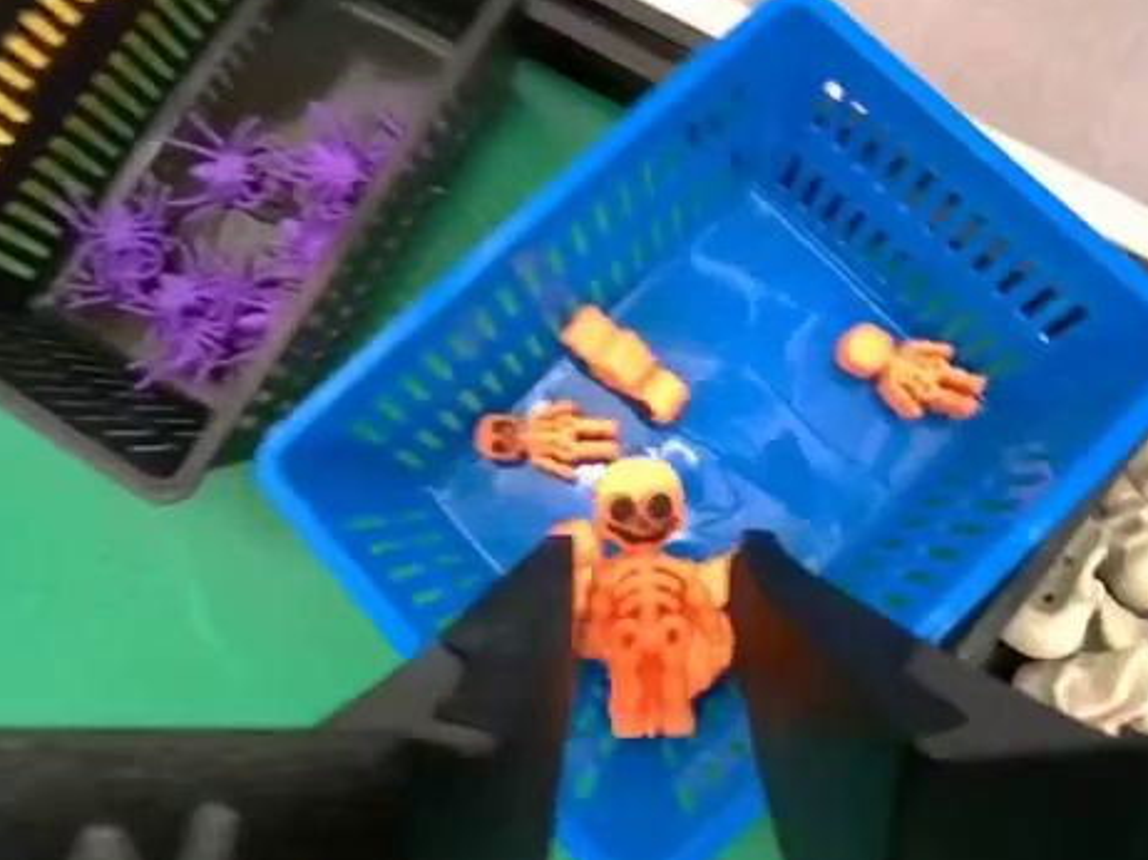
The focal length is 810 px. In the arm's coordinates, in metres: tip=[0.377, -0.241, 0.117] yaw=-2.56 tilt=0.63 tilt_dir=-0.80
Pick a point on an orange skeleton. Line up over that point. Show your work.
Orange skeleton: pixel (642, 602)
Going straight down, the gripper lands at: (665, 597)
Offset right in the picture ≈ -0.005 m
Offset up in the picture ≈ 0.000 m
Picture right, in the arm's axes = (cos(yaw), sin(yaw)) = (cos(-2.56), sin(-2.56)) = (-0.836, -0.549)
Picture up, in the arm's axes = (-sin(yaw), cos(yaw)) = (0.549, -0.836)
Move = offset right * picture right + offset up * picture up = -0.005 * (-0.836, -0.549) + 0.000 * (0.549, -0.836) = (0.004, 0.003) m
Goal = tip + move = (0.377, -0.241) + (0.004, 0.003) = (0.381, -0.238) m
Length of the move = sqrt(0.004^2 + 0.003^2) = 0.005 m
Lined up to begin with (within 0.02 m)? 0.005 < 0.02, so yes
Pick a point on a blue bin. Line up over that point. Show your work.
Blue bin: pixel (898, 306)
Going straight down, the gripper lands at: (665, 597)
Offset right in the picture ≈ 0.060 m
Offset up in the picture ≈ 0.075 m
Picture right, in the arm's axes = (cos(yaw), sin(yaw)) = (cos(-2.56), sin(-2.56)) = (-0.836, -0.549)
Picture up, in the arm's axes = (-sin(yaw), cos(yaw)) = (0.549, -0.836)
Move = offset right * picture right + offset up * picture up = 0.060 * (-0.836, -0.549) + 0.075 * (0.549, -0.836) = (-0.009, -0.096) m
Goal = tip + move = (0.377, -0.241) + (-0.009, -0.096) = (0.368, -0.337) m
Length of the move = sqrt((-0.009)^2 + (-0.096)^2) = 0.096 m
Lined up to begin with (within 0.02 m)? 0.096 >= 0.02, so no
